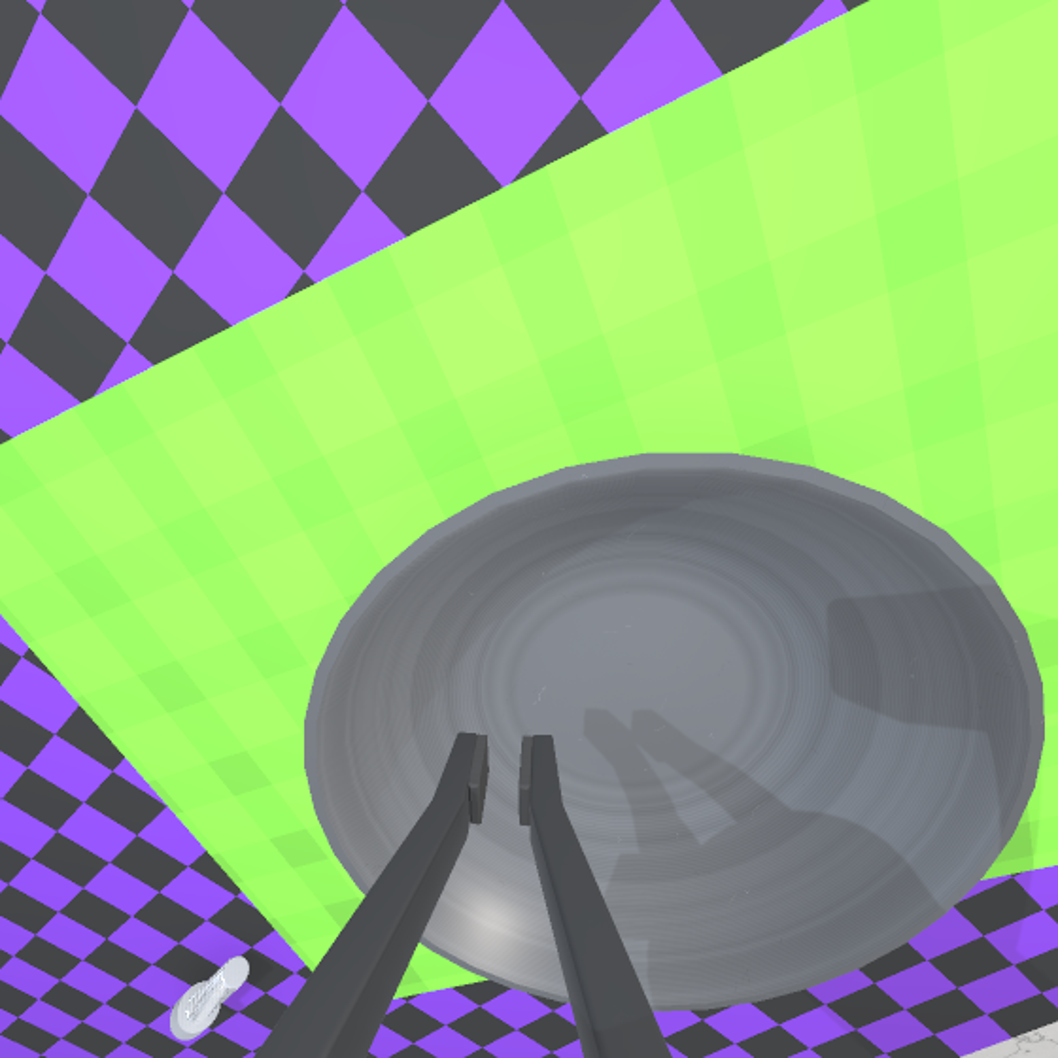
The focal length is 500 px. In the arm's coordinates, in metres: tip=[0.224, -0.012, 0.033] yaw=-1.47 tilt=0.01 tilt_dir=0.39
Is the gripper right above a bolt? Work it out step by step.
Bolt: at (204, 1000)
Going straight down, the gripper lands at: (519, 637)
Error right in the image ~ -0.145 m
Error up in the image ~ -0.188 m
Image right, in the arm's axes = (cos(yaw), sin(yaw)) = (cos(-1.47), sin(-1.47)) = (0.101, -0.995)
Image up, in the arm's axes = (-sin(yaw), cos(yaw)) = (0.995, 0.101)
Move = error right * image right + error up * image up = -0.145 * (0.101, -0.995) + (-0.188) * (0.995, 0.101) = (-0.202, 0.125) m
New position = tip + move = (0.224, -0.012) + (-0.202, 0.125) = (0.022, 0.113) m
Distance to move = sqrt((-0.202)**2 + 0.125**2) = 0.238 m
Lined up (within 0.02 m)? 0.238 >= 0.02, so no
